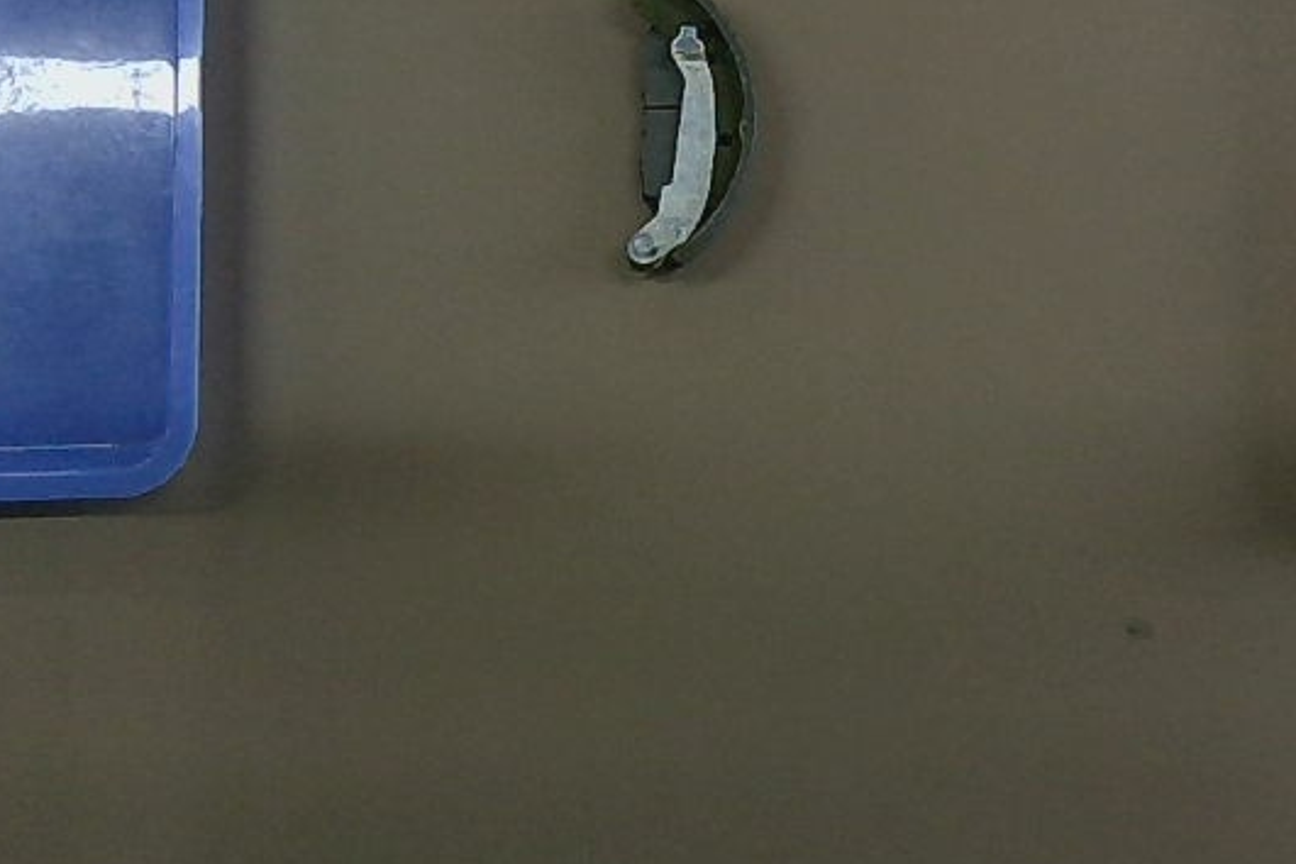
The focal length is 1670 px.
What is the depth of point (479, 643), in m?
0.838
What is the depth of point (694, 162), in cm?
84.1
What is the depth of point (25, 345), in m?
0.845
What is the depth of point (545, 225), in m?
0.853
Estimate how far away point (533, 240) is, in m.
0.853
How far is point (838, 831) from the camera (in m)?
0.819
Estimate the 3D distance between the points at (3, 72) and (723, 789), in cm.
51.8
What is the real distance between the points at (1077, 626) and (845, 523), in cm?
12.7
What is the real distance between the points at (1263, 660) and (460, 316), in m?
0.440
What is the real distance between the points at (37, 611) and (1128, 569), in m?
0.545
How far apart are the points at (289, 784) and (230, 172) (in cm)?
30.8
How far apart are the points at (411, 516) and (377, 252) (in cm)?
13.5
